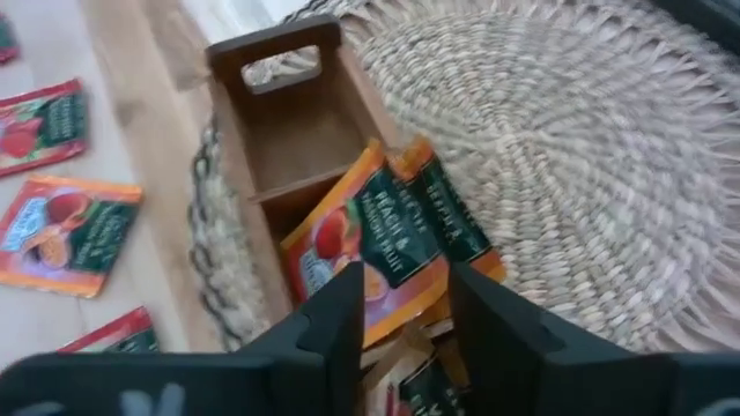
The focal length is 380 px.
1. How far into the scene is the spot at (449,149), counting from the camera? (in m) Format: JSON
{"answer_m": 0.228}
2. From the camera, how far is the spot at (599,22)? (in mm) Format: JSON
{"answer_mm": 280}
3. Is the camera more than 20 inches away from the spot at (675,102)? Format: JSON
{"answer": false}
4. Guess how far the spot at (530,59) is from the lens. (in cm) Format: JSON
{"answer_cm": 26.3}
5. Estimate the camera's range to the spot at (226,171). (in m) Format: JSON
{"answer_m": 0.225}
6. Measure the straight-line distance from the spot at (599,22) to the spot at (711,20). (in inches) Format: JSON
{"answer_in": 2.9}
